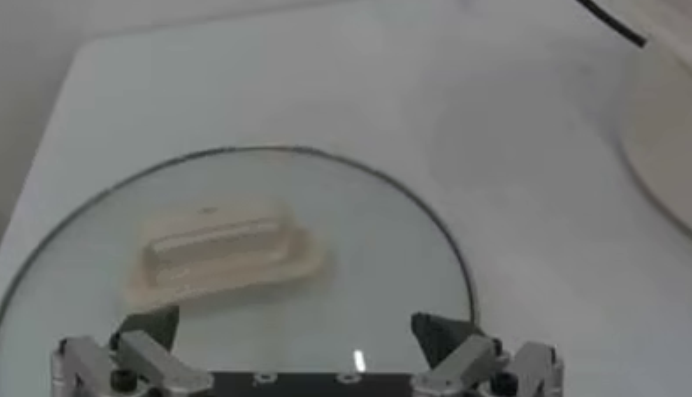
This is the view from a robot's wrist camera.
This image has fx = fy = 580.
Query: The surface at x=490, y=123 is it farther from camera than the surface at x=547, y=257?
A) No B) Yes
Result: B
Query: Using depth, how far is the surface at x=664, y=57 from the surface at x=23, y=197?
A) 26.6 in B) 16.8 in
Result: B
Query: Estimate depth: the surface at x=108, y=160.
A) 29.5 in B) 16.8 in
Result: B
